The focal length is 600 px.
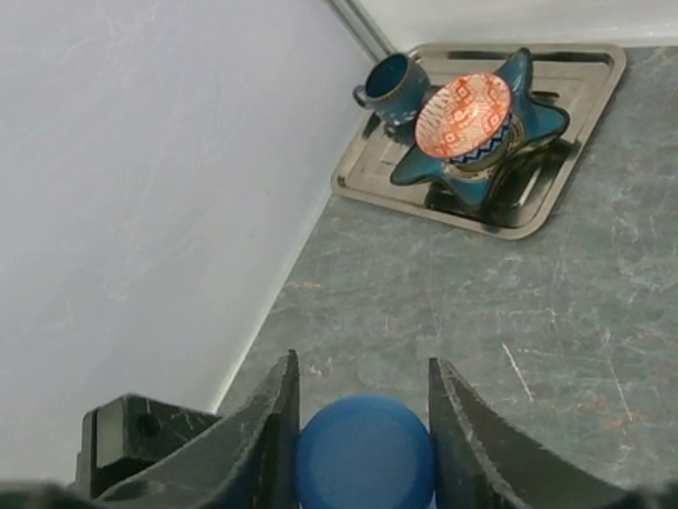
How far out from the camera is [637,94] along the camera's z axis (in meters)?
0.629

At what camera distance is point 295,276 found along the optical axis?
829 mm

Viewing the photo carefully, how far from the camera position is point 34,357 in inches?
27.72

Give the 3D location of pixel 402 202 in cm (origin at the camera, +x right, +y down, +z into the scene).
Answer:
(8.1, -6.5, 76.3)

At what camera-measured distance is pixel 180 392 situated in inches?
32.95

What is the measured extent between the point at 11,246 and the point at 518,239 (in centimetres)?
54.8

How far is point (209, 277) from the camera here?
2.749 feet

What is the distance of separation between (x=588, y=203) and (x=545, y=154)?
0.285 ft

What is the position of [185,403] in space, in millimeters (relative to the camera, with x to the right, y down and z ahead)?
(-214, 210, 845)

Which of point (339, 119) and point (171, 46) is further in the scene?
point (339, 119)

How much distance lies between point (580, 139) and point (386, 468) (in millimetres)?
594

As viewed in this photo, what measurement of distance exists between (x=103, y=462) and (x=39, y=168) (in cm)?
58.5

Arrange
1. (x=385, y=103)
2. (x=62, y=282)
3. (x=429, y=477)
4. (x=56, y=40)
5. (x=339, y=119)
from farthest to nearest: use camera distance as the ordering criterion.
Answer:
1. (x=339, y=119)
2. (x=385, y=103)
3. (x=62, y=282)
4. (x=56, y=40)
5. (x=429, y=477)

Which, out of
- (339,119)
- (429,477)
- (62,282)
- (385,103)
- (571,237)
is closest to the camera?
(429,477)

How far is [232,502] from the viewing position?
0.071 meters

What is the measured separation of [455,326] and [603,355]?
158mm

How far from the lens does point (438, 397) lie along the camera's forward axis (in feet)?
0.408

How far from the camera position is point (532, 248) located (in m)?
0.617

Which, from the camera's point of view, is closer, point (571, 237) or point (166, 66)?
point (571, 237)

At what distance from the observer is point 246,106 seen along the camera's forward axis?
831 mm

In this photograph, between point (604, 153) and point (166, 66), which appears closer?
point (604, 153)

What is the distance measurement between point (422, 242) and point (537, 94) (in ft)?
0.733

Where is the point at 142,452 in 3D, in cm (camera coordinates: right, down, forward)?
(-5.8, 5.8, 17.7)
